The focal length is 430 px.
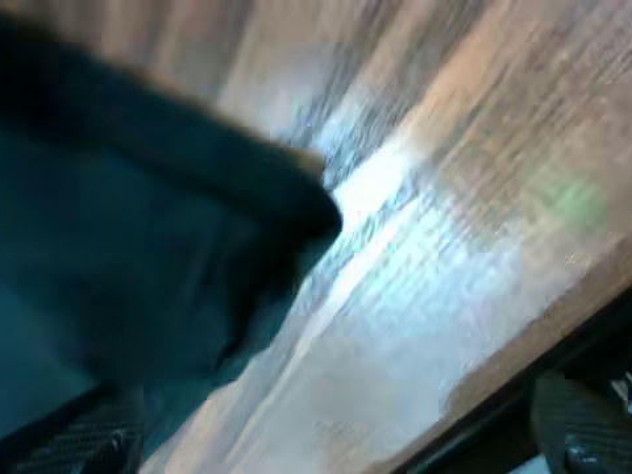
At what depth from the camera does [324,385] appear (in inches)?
5.35

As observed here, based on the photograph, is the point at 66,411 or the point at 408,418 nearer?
the point at 66,411

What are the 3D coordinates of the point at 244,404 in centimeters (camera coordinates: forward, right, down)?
(13.9, -2.3, 5.4)

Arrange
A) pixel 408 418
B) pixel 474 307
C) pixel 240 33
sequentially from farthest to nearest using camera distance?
pixel 408 418 → pixel 474 307 → pixel 240 33

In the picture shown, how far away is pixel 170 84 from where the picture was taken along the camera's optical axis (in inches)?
2.62

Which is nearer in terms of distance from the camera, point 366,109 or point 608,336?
point 366,109

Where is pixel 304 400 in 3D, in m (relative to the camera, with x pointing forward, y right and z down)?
(0.142, -0.003, 0.054)

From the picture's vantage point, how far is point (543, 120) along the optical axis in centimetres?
7.7

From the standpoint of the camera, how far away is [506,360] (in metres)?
0.140

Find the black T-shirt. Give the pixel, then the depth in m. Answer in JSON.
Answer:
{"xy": [105, 250], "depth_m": 0.082}

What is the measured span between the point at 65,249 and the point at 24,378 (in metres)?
0.046

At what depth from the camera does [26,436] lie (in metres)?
0.066

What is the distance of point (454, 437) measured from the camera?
0.565 ft

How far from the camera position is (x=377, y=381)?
0.139 m

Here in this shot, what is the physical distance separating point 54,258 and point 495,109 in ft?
0.279

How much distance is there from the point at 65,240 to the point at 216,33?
0.151ft

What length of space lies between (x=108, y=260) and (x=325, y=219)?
0.042 meters

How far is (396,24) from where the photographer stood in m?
0.063
